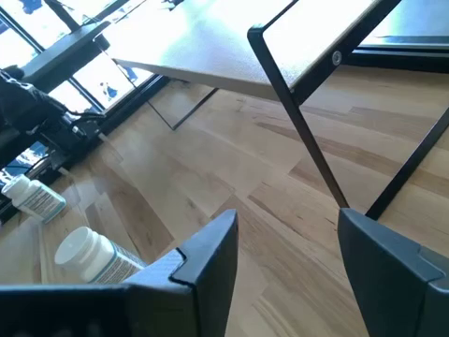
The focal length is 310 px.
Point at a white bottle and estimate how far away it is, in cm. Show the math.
Pixel: (38, 201)
Edge pixels: (10, 182), (57, 214)
Size in pixels = √((57 - 10)² + (214 - 182)²) = 57 px
Physical size ≈ 9.2 cm
Distance = focal length · physical size / size in pixels = 310 · 9.2 / 57 = 50.0 cm
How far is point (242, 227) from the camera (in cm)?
31.6
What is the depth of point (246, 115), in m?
0.459
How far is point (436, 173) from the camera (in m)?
0.256
